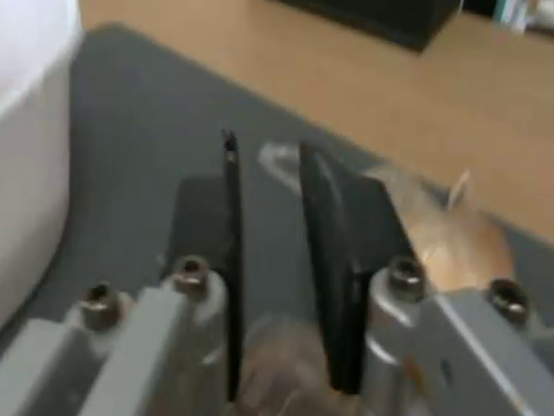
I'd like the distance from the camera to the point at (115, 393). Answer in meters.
0.061 m, roughly.
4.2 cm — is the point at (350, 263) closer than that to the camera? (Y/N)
N.
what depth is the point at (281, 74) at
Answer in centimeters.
39.6 cm.
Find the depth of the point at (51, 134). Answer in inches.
Approximately 7.8 in.
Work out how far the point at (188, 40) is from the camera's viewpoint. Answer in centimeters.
The point at (188, 40) sits about 42.8 cm away.
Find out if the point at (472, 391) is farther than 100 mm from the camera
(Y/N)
N.
